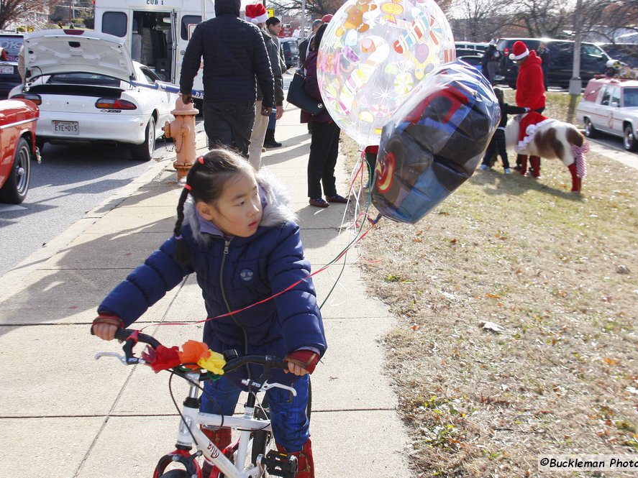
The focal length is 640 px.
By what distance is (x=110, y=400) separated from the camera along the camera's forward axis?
352cm

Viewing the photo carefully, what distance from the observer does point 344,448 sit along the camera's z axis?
3.11 meters

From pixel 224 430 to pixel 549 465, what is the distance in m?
1.51

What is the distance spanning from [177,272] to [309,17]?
55191 millimetres

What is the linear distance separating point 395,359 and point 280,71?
6769 millimetres

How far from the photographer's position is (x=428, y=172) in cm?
250

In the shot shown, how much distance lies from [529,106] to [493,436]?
791 cm

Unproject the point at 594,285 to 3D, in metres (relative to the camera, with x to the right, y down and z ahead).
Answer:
(2.32, 0.39, 5.37)

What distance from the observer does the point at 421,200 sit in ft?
8.47

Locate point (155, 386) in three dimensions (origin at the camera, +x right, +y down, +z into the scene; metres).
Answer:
(-0.94, 0.84, 3.66)

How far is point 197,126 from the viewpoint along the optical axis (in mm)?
14817

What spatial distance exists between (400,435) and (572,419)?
2.98ft

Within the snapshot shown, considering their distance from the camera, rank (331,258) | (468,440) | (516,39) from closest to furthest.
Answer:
1. (468,440)
2. (331,258)
3. (516,39)

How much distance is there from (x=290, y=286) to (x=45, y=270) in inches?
154

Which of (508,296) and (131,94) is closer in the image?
(508,296)

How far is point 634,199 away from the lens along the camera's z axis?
30.9 feet

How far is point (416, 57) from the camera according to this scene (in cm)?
341

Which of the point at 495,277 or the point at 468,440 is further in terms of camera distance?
the point at 495,277

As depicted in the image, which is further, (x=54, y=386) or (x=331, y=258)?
(x=331, y=258)

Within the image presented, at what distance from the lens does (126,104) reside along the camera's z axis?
9.87 metres

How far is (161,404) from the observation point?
3.48m

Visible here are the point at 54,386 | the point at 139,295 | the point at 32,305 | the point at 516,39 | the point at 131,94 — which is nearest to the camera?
the point at 139,295

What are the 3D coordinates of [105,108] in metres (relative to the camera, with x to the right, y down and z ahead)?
(-3.26, -1.99, 9.78)
